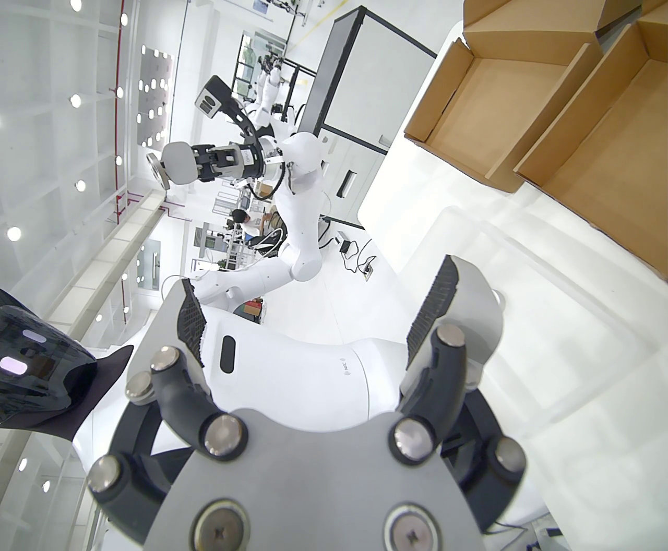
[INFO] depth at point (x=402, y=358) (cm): 51.6
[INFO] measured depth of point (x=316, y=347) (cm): 51.5
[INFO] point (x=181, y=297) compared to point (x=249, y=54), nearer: point (x=181, y=297)
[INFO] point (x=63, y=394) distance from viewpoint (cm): 34.3
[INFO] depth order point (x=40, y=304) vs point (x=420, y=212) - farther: point (x=40, y=304)
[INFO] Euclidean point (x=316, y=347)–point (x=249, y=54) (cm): 497.0
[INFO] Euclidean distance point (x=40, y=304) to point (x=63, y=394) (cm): 481.8
